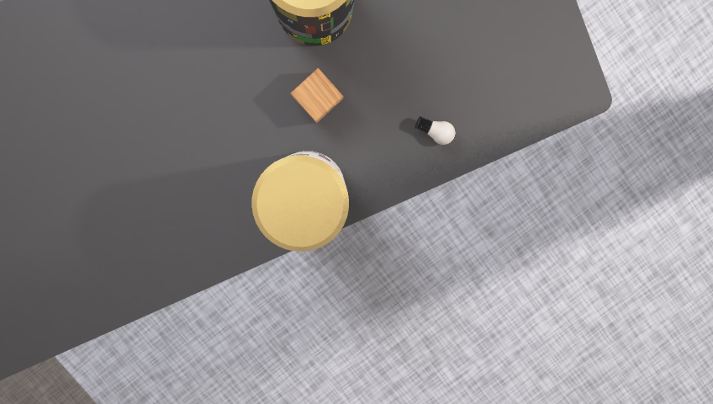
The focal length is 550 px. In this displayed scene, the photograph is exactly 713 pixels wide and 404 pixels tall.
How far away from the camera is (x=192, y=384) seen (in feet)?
1.662

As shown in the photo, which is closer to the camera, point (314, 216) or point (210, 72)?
point (314, 216)

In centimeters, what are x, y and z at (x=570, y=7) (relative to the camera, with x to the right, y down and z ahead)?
(18.8, -17.1, 48.1)

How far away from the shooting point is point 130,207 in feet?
1.589

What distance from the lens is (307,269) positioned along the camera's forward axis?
498 millimetres

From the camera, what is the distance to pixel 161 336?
50.0 centimetres

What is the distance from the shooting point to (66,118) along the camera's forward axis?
1.551 ft

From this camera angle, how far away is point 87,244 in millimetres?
486

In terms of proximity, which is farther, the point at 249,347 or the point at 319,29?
the point at 249,347

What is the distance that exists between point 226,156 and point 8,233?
204 mm

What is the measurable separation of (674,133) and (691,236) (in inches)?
3.88

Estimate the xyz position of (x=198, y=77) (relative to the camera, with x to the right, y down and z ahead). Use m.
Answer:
(-0.137, -0.107, 0.474)

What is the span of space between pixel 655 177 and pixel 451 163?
0.624 feet

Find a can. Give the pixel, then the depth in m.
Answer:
[301,201], 0.368 m

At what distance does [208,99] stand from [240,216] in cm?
10.6

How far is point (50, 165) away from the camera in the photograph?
0.477 m

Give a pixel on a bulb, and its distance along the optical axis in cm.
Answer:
(436, 130), 47.0 cm

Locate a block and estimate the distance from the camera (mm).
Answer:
(317, 95), 449 mm

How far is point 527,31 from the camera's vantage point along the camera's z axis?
0.481 m

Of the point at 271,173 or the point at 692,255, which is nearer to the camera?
the point at 271,173
